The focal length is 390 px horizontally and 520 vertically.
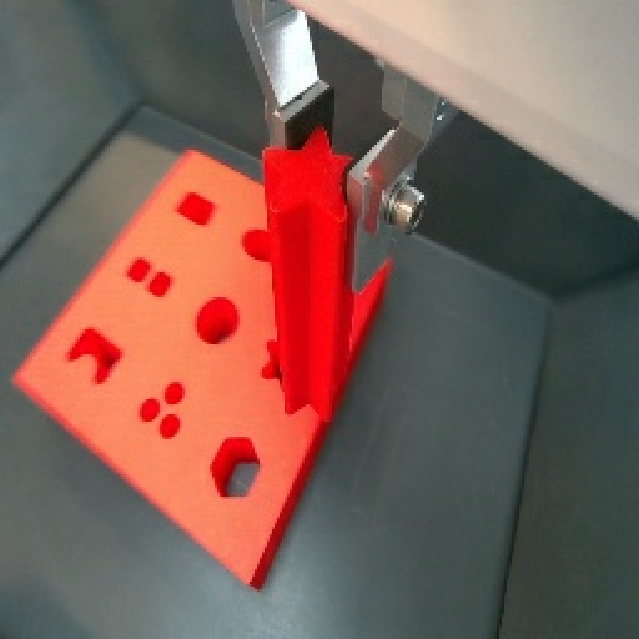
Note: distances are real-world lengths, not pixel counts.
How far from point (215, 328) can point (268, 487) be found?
0.422 ft

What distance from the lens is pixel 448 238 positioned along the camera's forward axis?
40.6cm

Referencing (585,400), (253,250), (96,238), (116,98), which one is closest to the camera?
(585,400)

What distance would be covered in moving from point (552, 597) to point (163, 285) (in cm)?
35.2

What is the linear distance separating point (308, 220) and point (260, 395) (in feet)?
0.636

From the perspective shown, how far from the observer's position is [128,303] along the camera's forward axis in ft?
1.099

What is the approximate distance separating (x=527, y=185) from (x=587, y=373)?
0.127 m

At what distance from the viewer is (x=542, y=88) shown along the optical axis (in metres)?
0.062

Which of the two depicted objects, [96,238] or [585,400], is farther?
[96,238]

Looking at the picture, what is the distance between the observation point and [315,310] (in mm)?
145

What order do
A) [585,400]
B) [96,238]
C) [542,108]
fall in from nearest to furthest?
[542,108], [585,400], [96,238]

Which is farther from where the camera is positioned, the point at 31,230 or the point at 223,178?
the point at 31,230

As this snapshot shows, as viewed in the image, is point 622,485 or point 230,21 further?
point 230,21

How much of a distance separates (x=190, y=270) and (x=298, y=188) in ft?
0.820

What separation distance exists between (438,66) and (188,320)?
0.288 m

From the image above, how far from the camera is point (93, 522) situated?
1.022 feet

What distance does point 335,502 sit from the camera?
31.6 centimetres

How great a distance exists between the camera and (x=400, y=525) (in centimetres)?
30.9

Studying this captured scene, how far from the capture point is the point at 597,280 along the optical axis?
350 mm

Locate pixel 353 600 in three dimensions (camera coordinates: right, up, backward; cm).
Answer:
(3.0, -15.7, -28.9)

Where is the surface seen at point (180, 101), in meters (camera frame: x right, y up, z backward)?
(-0.164, 0.204, -0.483)

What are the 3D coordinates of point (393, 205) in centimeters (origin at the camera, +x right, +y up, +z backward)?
(2.3, 2.5, -11.3)

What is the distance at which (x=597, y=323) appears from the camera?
1.090 ft
